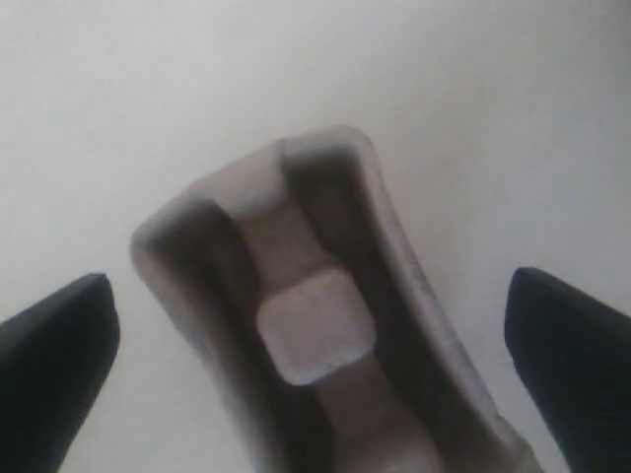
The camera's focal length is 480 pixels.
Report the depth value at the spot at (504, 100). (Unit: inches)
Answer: 6.6 inches
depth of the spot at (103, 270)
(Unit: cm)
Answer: 16.8 centimetres
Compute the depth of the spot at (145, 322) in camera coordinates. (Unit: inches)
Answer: 6.5 inches
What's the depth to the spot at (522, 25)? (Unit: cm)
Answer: 17.0 centimetres
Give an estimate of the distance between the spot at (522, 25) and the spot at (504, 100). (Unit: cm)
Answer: 2.7 centimetres
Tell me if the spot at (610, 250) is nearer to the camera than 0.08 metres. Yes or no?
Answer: no
